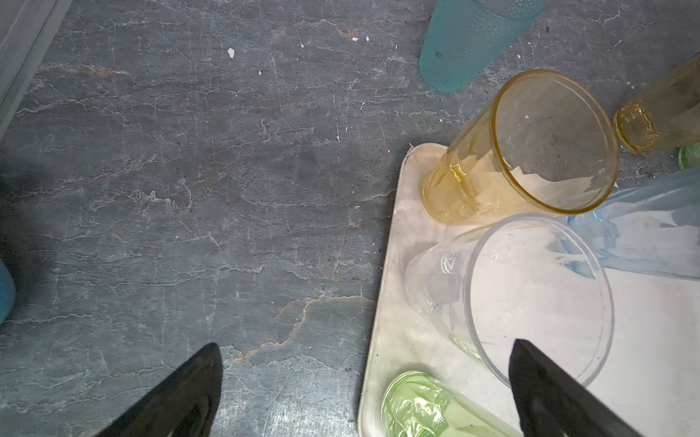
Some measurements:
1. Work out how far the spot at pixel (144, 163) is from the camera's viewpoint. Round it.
around 11 inches
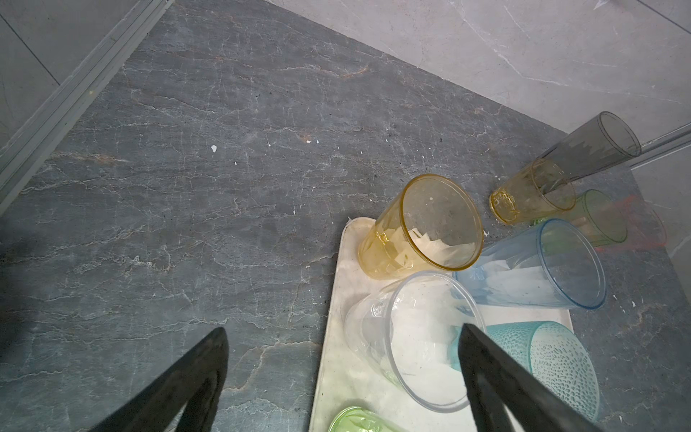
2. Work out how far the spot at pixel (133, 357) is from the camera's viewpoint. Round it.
around 9 inches
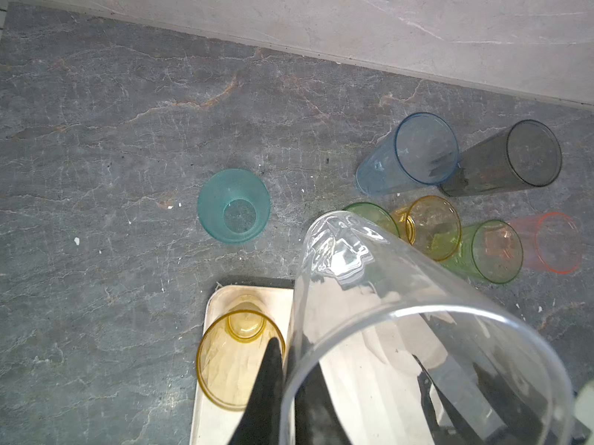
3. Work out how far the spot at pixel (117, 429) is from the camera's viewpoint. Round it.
around 13 inches
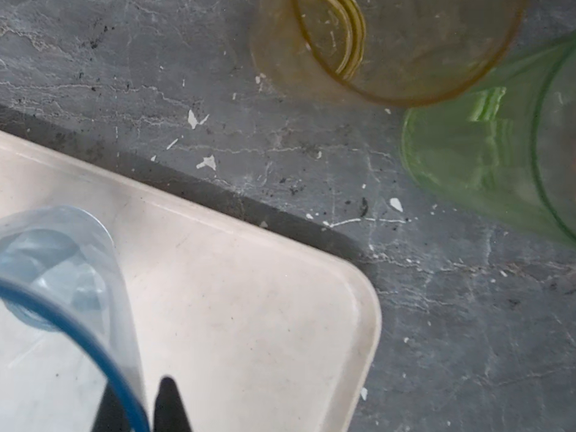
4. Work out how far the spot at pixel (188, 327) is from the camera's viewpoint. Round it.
around 9 inches
